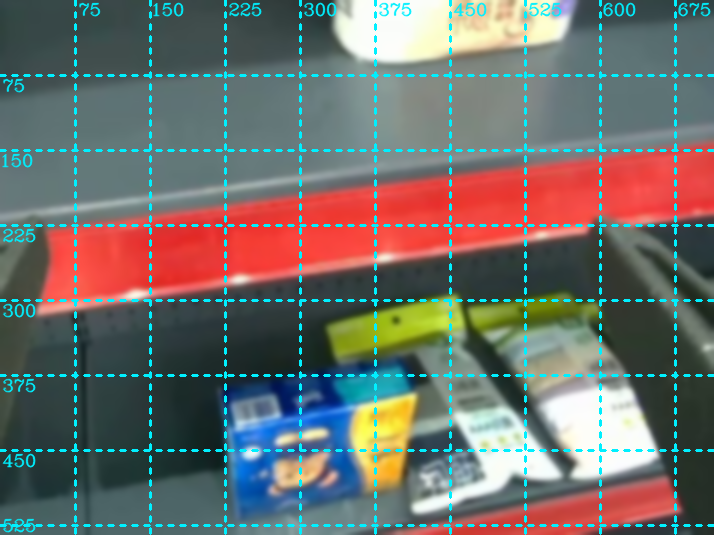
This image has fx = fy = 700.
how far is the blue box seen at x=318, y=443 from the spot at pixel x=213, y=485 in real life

155 mm

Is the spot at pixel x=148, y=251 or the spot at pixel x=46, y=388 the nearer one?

the spot at pixel x=148, y=251

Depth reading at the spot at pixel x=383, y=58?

441 mm

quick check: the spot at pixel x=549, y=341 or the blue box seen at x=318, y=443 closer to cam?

the blue box seen at x=318, y=443

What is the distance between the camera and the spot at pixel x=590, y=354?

799 mm

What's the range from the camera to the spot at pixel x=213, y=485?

687 mm

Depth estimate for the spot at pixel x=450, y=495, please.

660 mm

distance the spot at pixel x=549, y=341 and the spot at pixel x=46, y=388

577 mm

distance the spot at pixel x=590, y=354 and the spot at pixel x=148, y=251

596 mm

